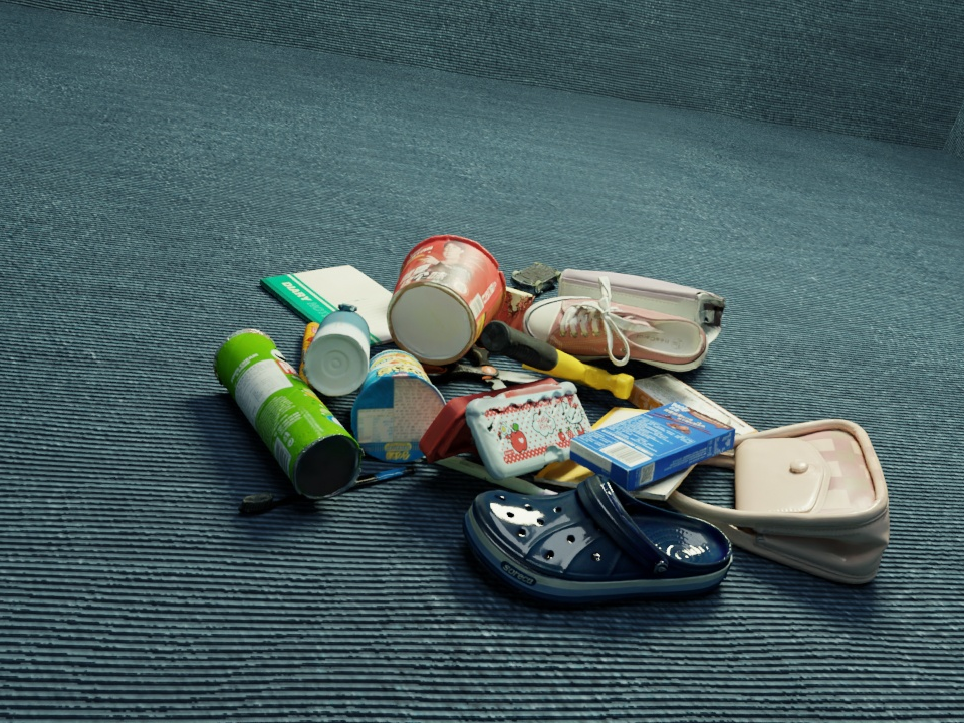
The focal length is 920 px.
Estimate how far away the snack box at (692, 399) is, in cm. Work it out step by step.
Edge pixels: (631, 393), (756, 430)
Actual span across the view ~ 15.9 cm
Span in pixels = sqrt((756 - 631)**2 + (430 - 393)**2) = 130 px
Distance from the camera = focal length * actual span / span in pixels = 920 * 15.9 / 130 = 112.5 cm
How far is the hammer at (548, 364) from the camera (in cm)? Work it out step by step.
Edge pixels: (482, 332), (632, 388)
Actual span across the view ~ 17.5 cm
Span in pixels = sqrt((632 - 482)**2 + (388 - 332)**2) = 160 px
Distance from the camera = focal length * actual span / span in pixels = 920 * 17.5 / 160 = 100.6 cm
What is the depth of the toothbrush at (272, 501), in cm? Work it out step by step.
Edge pixels: (239, 505), (412, 472)
Actual span across the view ~ 16.6 cm
Span in pixels = sqrt((412 - 239)**2 + (505 - 472)**2) = 176 px
Distance from the camera = focal length * actual span / span in pixels = 920 * 16.6 / 176 = 86.8 cm
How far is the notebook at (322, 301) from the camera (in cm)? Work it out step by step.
Edge pixels: (261, 281), (388, 327)
Actual span across the view ~ 18.0 cm
Span in pixels = sqrt((388 - 261)**2 + (327 - 281)**2) = 135 px
Distance from the camera = focal length * actual span / span in pixels = 920 * 18.0 / 135 = 122.7 cm
